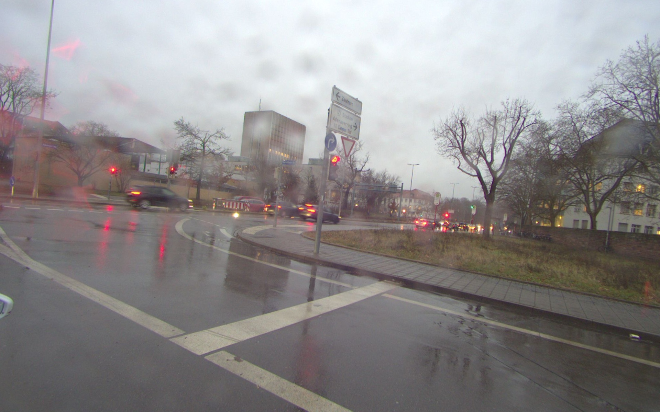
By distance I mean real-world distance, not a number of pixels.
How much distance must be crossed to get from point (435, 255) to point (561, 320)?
5923 millimetres

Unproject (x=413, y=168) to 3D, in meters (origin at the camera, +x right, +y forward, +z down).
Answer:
(17.58, 72.83, -9.75)

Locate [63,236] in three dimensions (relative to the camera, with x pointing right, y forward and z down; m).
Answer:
(-7.02, 8.89, 0.53)

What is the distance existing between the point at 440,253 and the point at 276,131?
7.43 metres

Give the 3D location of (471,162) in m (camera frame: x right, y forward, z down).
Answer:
(10.39, 25.25, -3.76)

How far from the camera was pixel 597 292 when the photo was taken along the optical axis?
358 inches

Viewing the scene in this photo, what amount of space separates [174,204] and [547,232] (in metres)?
50.0

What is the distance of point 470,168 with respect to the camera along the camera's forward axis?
24929 millimetres

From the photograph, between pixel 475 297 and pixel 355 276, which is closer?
pixel 475 297

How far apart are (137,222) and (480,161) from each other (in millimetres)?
22594

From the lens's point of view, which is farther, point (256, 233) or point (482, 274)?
point (256, 233)

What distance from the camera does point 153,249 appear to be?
875 cm

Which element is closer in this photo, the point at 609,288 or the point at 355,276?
the point at 355,276

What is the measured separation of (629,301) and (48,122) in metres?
17.1

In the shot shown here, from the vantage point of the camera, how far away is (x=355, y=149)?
1175cm

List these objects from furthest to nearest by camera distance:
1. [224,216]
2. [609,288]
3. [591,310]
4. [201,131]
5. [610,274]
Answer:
[201,131]
[224,216]
[610,274]
[609,288]
[591,310]

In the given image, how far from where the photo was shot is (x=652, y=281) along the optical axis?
1189cm

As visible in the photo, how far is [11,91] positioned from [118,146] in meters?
33.8

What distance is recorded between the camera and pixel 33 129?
10399mm

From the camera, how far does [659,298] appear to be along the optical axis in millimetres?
9127

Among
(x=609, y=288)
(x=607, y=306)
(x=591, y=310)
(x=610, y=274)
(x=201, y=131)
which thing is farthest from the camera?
(x=201, y=131)

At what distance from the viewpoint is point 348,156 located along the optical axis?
455 inches

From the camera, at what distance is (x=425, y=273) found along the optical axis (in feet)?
31.8
